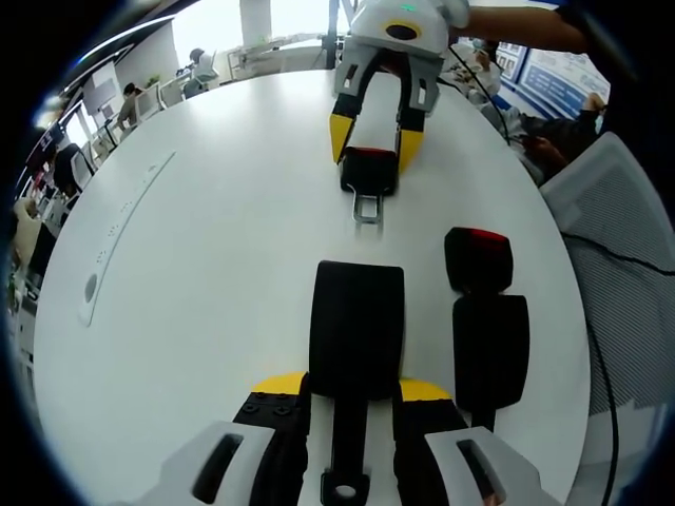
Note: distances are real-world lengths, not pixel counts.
Input: Please estimate how far the spot at pixel (x=231, y=394) lies from the spot at pixel (x=441, y=235). Roughly is fine.
Output: 0.20 m
Input: Please estimate how far the spot at pixel (x=392, y=234) lies from the spot at pixel (x=255, y=391). Roughly is fine.
Output: 0.14 m
Input: Please estimate how far the spot at pixel (x=388, y=352) lies from the spot at pixel (x=535, y=320). Roughly is fine.
Output: 0.15 m
Input: What is the depth value of the spot at pixel (x=244, y=390)? Roughly is fine.
Output: 0.12 m
Input: How far is the spot at pixel (x=535, y=320) from where the picture was taken? Roughly is fine.
Output: 0.14 m
Input: Can you tell me which is farther away, the spot at pixel (x=388, y=352) or the spot at pixel (x=392, y=234)?
Output: the spot at pixel (x=392, y=234)
Input: What depth would a depth sensor at the camera report for the spot at pixel (x=441, y=235)? Roughly is fine.
Output: 0.17 m
Input: How big is the depth gap between the spot at pixel (x=231, y=394) and the spot at pixel (x=255, y=391)? Roughly is fine.
Output: 0.03 m
